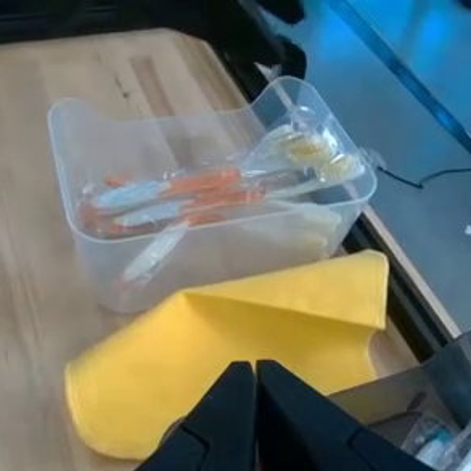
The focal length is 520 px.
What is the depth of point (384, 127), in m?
2.056
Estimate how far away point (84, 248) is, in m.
0.315
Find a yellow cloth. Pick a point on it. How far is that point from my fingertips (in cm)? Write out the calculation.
Where the fingertips would meet: at (261, 378), depth ≈ 10.9 cm
Yellow cloth: at (299, 315), depth ≈ 32.3 cm
Forward = object depth - fingertip depth = 32.3 - 10.9 = 21.4 cm
Right of the fingertips ≈ 4.5 cm
Down from the fingertips ≈ -0.3 cm
Total distance = sqrt(forward^2 + right^2 + down^2) = sqrt(21.4^2 + 4.5^2 + (-0.3)^2) = 21.9 cm
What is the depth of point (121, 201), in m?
0.381
